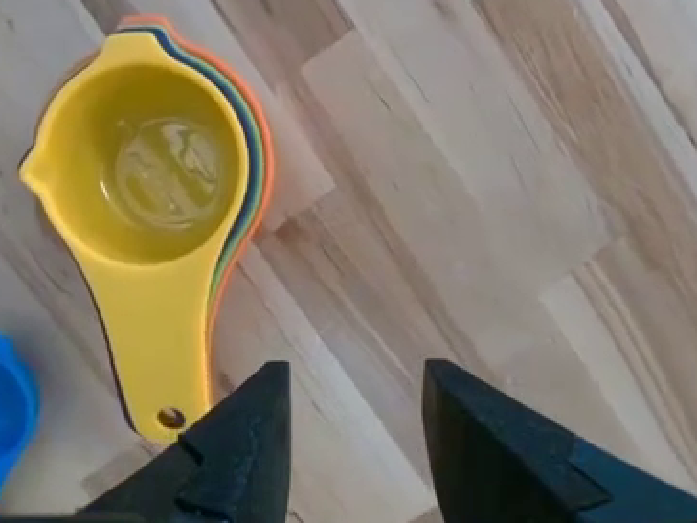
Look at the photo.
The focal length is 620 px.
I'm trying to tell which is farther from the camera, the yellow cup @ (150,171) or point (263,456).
The yellow cup @ (150,171).
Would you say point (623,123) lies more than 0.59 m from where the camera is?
No.
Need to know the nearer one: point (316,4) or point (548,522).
Point (548,522).
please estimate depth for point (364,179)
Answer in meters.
0.270 m.
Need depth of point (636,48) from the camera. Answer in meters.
0.268 m.
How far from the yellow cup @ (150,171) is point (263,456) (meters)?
0.194 m.
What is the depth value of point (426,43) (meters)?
0.265 m.
